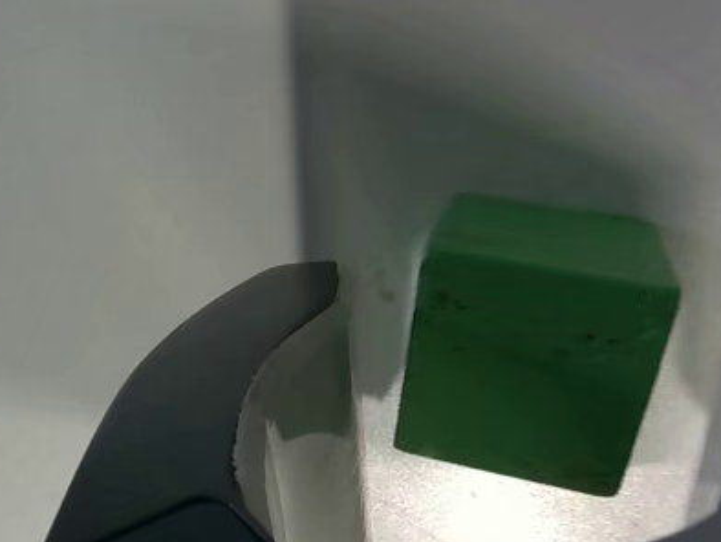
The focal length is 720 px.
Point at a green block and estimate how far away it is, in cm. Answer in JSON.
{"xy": [546, 308], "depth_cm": 11.2}
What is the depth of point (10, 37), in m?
0.16
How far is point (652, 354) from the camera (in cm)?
11.1
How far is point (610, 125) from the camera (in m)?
0.14
